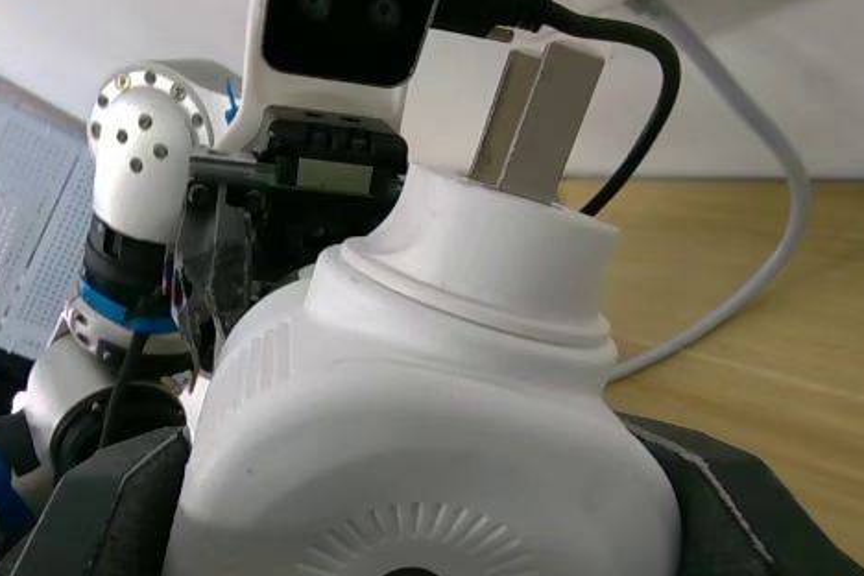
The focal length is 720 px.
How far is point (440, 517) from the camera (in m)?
0.076
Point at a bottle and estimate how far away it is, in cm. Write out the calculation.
Position in the image: (420, 564)
Edges: (196, 436), (676, 556)
Span in the image = √((676 - 196)² + (556 - 436)²) = 495 px
Real span ≈ 5.4 cm
Depth = focal length · real span / span in the image = 720 · 5.4 / 495 = 7.9 cm
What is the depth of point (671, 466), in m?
0.084
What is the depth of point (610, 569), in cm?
7.7
